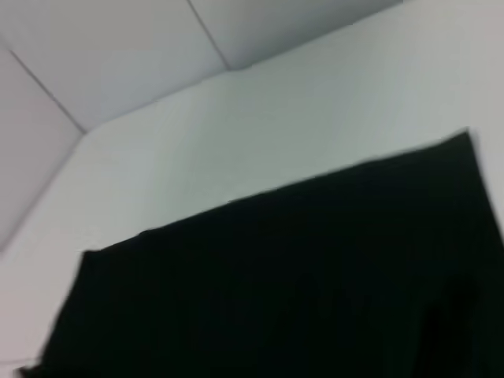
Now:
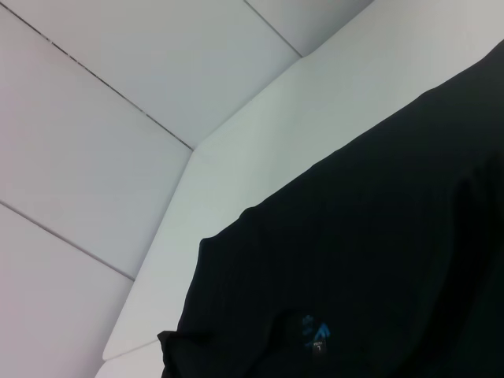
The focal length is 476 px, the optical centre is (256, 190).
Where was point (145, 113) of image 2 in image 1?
[34, 81]
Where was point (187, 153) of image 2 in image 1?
[77, 135]
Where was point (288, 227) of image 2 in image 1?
[197, 268]
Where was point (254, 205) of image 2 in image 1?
[156, 228]
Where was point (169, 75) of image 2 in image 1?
[75, 47]
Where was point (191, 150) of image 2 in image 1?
[82, 132]
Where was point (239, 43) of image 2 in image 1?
[165, 35]
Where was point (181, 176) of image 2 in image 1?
[64, 161]
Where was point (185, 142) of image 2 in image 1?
[76, 123]
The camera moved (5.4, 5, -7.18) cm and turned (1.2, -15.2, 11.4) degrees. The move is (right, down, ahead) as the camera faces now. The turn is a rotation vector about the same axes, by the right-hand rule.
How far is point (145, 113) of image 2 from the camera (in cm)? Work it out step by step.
Match in image 1: (34, 81)
Lens distortion: small
With the camera's turn undone = (34, 81) rotated by (-1.2, 15.2, -11.4) degrees = (159, 130)
Parallax in y = 130 - 113 = 17 px
Pixels from centre = 130 - 190 = -60 px
Depth = (focal length * move down - pixels from centre * move ahead) / parallax = (476 * 5 - (-60) * (-7.18)) / 17 = (2380 - 430.8) / 17 = 1949.2 / 17 = 114.7 cm
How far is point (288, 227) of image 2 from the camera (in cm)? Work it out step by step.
Match in image 1: (197, 268)
Lens distortion: small
With the camera's turn undone = (197, 268) rotated by (-1.2, 15.2, -11.4) degrees = (341, 276)
Parallax in x = 341 - 288 = 53 px
Pixels from centre = 341 - 256 = 85 px
Depth = (focal length * move right - pixels from centre * move ahead) / parallax = (476 * 5.4 - 85 * (-7.18)) / 53 = (2570.4 - (-610.3)) / 53 = 3180.7 / 53 = 60.0 cm
